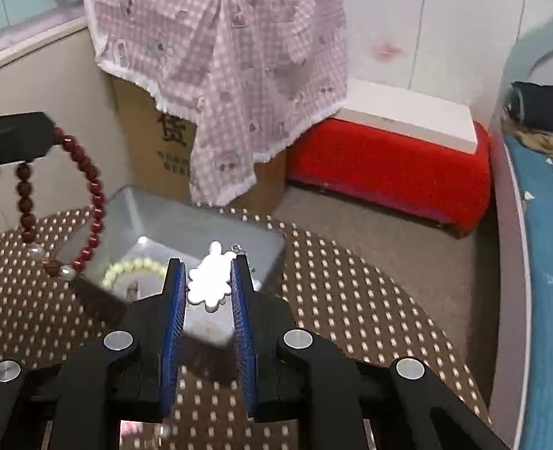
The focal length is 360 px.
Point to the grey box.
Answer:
(259, 247)

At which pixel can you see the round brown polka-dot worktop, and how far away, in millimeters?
[358,323], 279 millimeters

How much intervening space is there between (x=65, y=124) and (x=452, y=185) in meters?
1.275

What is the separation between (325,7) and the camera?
1.061 metres

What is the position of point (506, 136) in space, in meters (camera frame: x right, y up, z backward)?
(0.847, 0.279, -1.089)

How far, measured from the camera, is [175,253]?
0.318 meters

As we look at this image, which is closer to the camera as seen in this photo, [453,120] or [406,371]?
[406,371]

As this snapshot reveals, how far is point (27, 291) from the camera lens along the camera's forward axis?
0.274 metres

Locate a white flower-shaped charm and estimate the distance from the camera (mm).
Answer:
[210, 280], 126 mm

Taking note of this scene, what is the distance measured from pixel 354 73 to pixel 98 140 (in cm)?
105.1

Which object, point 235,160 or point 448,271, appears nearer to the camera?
point 235,160

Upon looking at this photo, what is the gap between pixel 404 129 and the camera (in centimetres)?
117.2

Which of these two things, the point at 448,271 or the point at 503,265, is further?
the point at 448,271

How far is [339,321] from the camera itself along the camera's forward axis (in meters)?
0.280

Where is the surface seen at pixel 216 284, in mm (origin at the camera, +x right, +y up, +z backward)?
(-20, -21, -126)

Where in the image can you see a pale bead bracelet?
[132, 268]

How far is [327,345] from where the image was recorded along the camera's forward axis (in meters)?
0.082

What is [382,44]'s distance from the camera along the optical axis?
129.1 cm

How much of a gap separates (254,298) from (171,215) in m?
0.203

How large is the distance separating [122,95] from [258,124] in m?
0.451

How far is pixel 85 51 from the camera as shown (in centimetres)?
84.3
